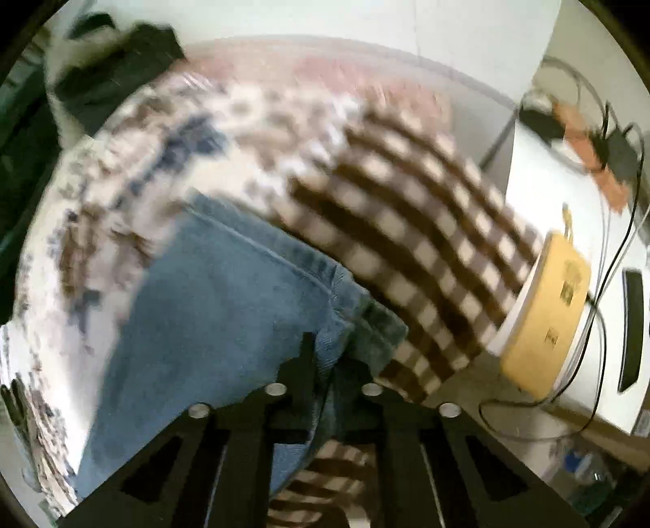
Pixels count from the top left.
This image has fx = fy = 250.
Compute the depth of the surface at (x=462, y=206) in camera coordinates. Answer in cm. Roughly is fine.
15 centimeters
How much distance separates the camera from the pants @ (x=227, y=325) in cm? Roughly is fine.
14 centimeters
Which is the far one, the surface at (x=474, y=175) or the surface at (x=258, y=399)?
the surface at (x=474, y=175)
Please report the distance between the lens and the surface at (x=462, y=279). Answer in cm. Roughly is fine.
14 centimeters
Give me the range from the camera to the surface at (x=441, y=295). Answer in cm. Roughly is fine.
14 centimeters
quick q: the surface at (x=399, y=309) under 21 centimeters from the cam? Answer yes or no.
yes
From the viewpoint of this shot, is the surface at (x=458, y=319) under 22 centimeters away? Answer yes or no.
yes
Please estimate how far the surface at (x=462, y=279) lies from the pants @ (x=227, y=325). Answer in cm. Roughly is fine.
15 centimeters
